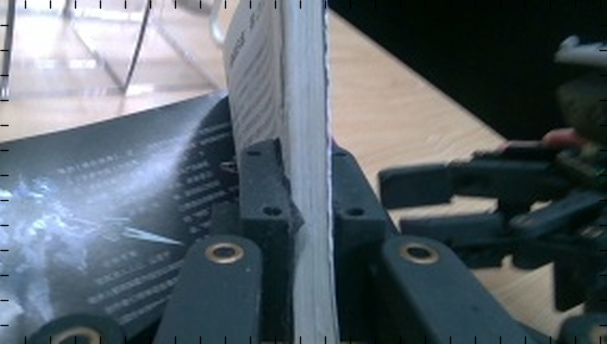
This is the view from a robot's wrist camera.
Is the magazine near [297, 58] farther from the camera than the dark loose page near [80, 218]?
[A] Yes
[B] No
B
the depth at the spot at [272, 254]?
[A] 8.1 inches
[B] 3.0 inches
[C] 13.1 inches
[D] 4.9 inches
B
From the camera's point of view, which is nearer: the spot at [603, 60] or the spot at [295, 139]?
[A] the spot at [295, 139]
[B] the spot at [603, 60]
A
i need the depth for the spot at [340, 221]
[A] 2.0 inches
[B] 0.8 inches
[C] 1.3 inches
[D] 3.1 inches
D
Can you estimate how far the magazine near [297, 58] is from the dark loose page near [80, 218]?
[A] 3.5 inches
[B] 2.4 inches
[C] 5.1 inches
C
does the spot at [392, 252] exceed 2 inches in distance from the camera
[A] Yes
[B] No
A
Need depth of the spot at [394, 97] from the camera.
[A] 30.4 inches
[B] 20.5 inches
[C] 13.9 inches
B
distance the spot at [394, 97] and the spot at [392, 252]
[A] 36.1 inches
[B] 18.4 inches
B
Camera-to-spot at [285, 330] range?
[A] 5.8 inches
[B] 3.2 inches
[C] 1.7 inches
B
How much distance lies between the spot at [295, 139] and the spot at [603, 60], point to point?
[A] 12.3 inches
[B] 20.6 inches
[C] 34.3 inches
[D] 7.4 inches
D
